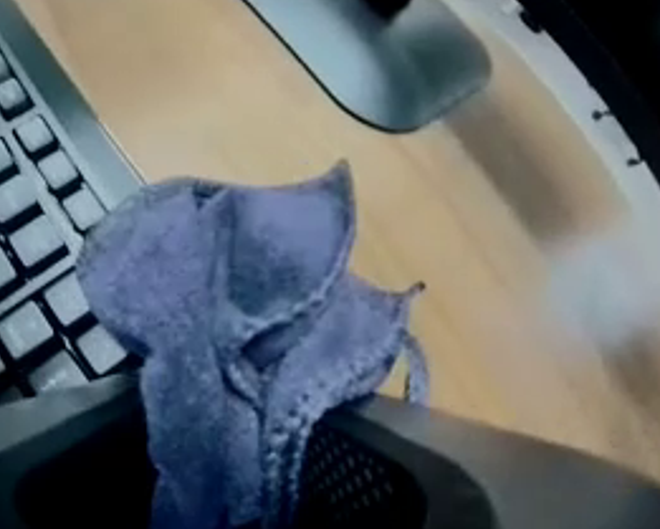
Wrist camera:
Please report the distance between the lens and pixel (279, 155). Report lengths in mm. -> 184
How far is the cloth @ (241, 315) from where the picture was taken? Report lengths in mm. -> 85
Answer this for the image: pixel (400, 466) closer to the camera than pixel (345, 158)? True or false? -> True.
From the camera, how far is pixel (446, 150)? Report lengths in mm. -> 241
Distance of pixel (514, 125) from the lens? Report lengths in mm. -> 290
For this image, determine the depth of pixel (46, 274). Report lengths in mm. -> 105
